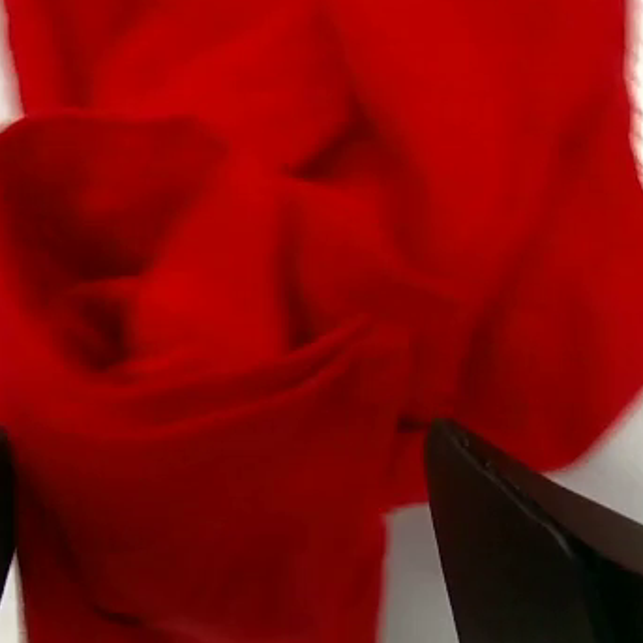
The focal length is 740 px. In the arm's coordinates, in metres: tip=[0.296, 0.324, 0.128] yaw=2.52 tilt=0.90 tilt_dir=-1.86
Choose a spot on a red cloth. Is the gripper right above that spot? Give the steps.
Red cloth: at (398, 53)
Going straight down, the gripper lands at: (228, 436)
Error right in the image ≈ 0.022 m
Error up in the image ≈ 0.092 m
Image right, in the arm's axes = (cos(yaw), sin(yaw)) = (cos(2.52), sin(2.52)) = (-0.813, 0.582)
Image up, in the arm's axes = (-sin(yaw), cos(yaw)) = (-0.582, -0.813)
Move = error right · image right + error up · image up = 0.022 · (-0.813, 0.582) + 0.092 · (-0.582, -0.813) = (-0.071, -0.062) m
New position = tip + move = (0.296, 0.324) + (-0.071, -0.062) = (0.225, 0.262) m
Distance to move = √((-0.071)² + (-0.062)²) = 0.094 m
Lined up (within 0.02 m)? 0.094 ≥ 0.02, so no
